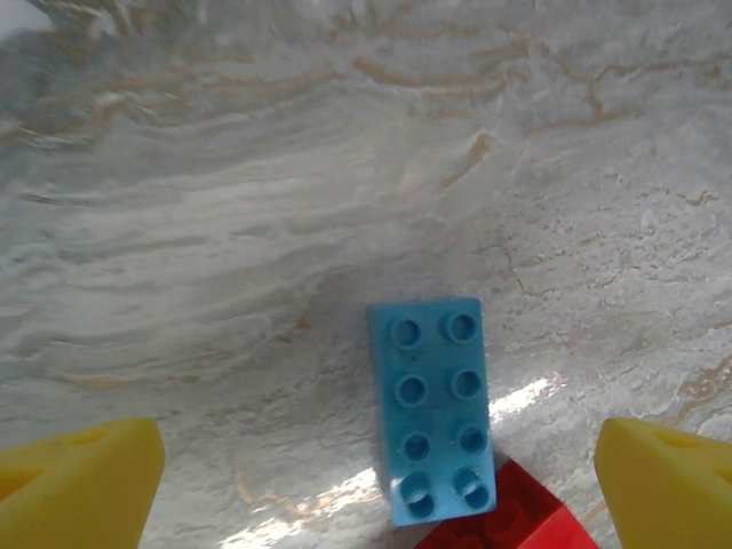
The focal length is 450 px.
Input: Relative to the gripper, how far over to the left or right is the loose red brick at pixel column 515, row 520?
Options: 1.6 inches left | 1.6 inches right
Output: 1.6 inches right
Input: How far must I push the gripper forward so the fingertips line up with the loose red brick at pixel column 515, row 520 (inches)?
Output: 0.7 inches
